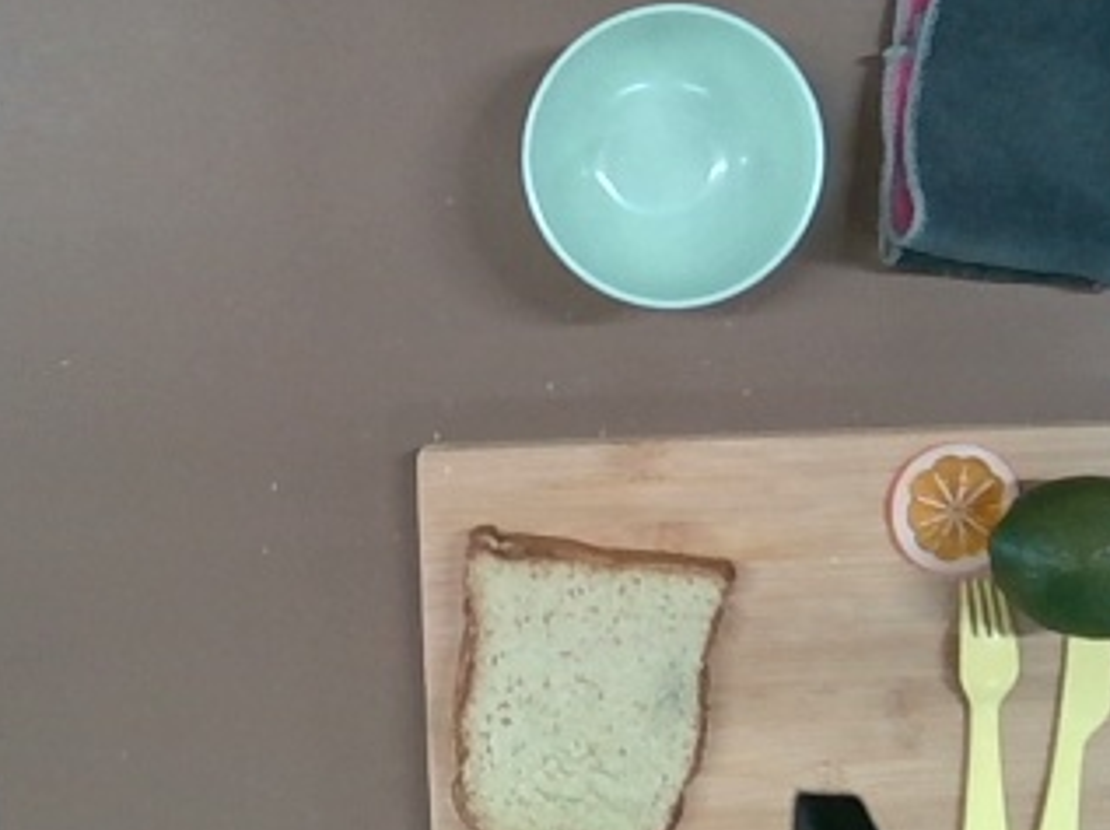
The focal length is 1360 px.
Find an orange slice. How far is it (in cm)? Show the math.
Pixel: (957, 485)
Edges: (921, 567), (973, 444)
Size in pixels = sqrt((973 - 921)^2 + (567 - 444)^2) = 134 px
Physical size: about 5.8 cm
Distance from the camera = focal length * physical size / size in pixels = 1360 * 5.8 / 134 = 58.9 cm
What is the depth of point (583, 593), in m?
0.593
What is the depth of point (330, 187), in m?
0.590
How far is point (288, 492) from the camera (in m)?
0.604
